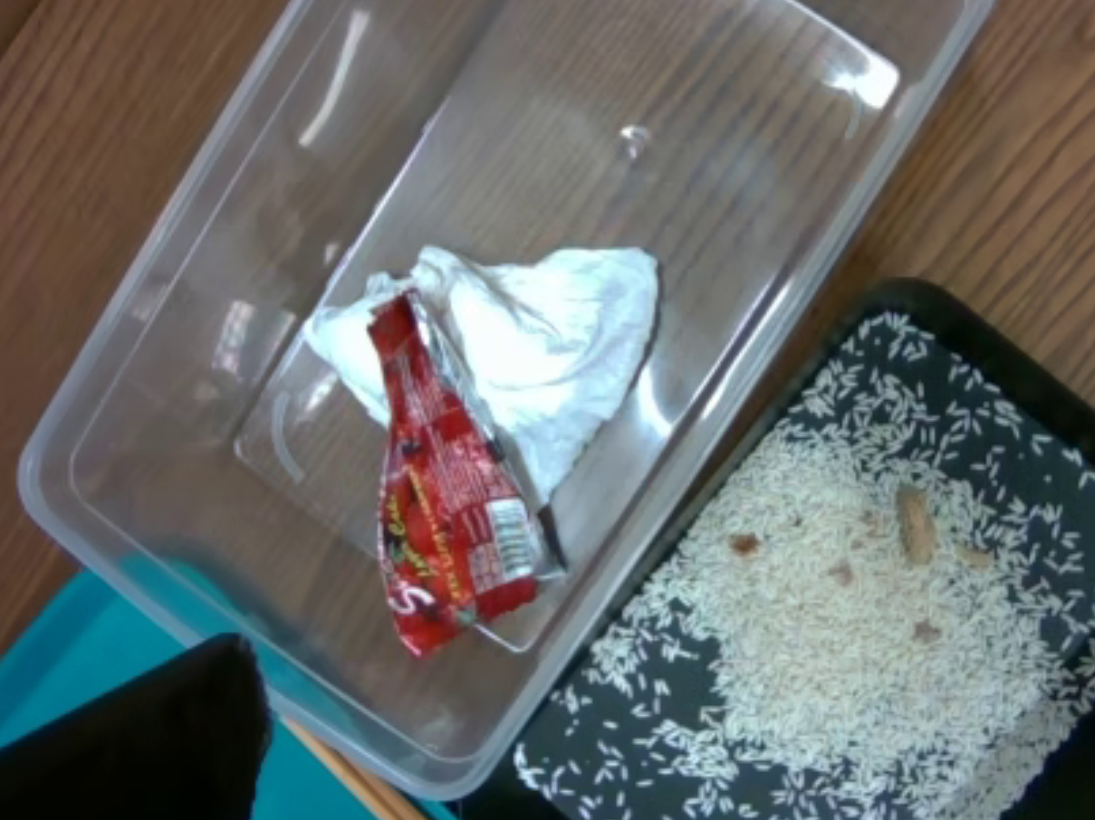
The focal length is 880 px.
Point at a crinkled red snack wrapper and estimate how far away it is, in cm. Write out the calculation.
Location: (463, 547)
Edges: (373, 322), (484, 620)
Span in the image = √((484 - 373)² + (620 - 322)²) = 318 px
Physical span ≈ 12.5 cm
Depth = focal length × physical span / span in the image = 880 × 12.5 / 318 = 34.6 cm
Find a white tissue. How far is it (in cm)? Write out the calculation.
Location: (547, 321)
Edges: (374, 277), (627, 390)
Span in the image = √((627 - 374)² + (390 - 277)²) = 277 px
Physical span ≈ 11.3 cm
Depth = focal length × physical span / span in the image = 880 × 11.3 / 277 = 35.9 cm
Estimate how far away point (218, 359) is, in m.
0.345
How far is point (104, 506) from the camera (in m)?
0.302
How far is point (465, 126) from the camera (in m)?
0.374
